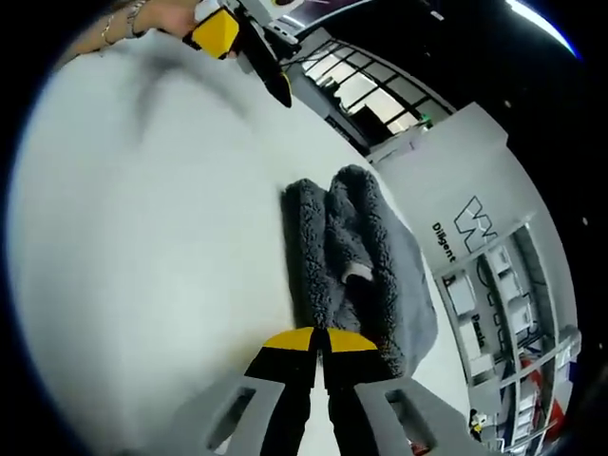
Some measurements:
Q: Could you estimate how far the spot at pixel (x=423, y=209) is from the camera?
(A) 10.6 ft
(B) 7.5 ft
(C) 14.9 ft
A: (B)
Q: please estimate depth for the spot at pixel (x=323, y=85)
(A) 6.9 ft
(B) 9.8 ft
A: (A)
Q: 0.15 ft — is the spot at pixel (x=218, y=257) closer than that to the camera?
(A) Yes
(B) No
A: (B)
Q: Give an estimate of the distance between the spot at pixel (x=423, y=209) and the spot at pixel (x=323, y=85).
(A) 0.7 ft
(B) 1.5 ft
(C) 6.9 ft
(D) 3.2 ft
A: (C)
